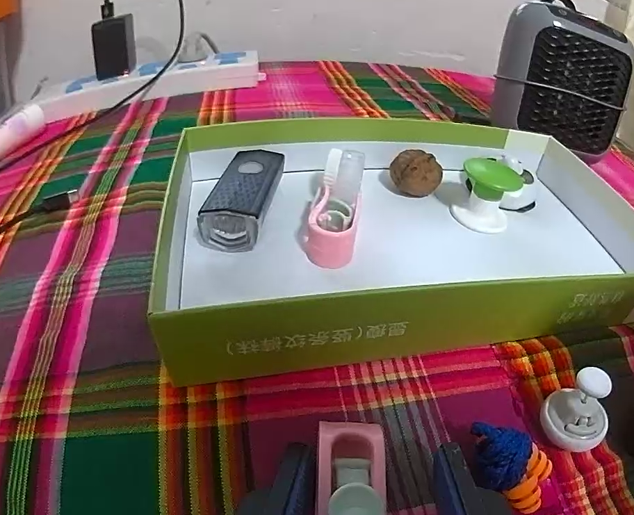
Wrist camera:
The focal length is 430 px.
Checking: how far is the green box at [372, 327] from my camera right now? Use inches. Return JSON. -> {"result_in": 5.3}
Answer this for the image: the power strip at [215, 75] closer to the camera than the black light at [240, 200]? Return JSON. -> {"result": false}
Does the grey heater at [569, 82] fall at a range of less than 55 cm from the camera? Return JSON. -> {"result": true}
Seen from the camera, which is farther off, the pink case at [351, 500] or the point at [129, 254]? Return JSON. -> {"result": "point at [129, 254]"}
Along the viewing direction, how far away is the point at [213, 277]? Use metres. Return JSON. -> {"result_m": 0.181}
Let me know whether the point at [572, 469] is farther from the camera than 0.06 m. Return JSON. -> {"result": true}
